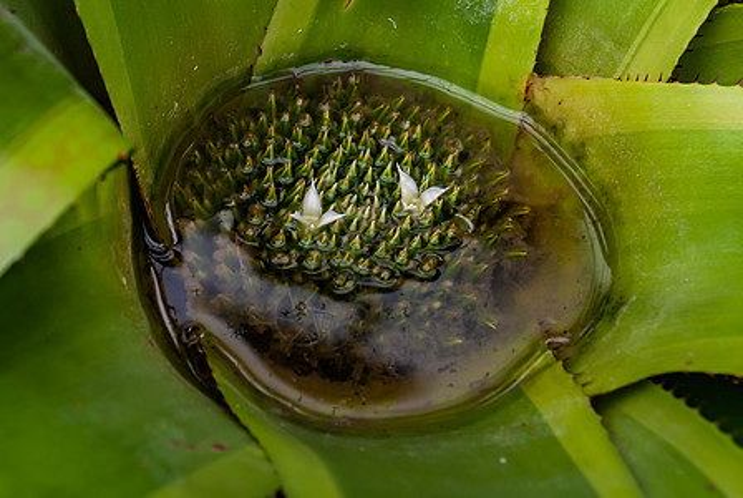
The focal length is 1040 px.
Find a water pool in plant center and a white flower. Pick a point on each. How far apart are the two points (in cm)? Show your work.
Water pool in plant center: at (373, 243), depth ~ 24.9 cm
White flower: at (314, 211), depth ~ 23.9 cm
Gap in the image plane ~ 1.6 cm
Depth gap = 24.9 - 23.9 = 1.0 cm
Straight-line distance = sqrt(gap in the image plane**2 + depth gap**2) = sqrt(1.6**2 + 1.0**2) = 1.9 cm
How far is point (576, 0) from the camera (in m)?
0.264
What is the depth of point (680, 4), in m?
0.254
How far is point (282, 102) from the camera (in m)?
0.262
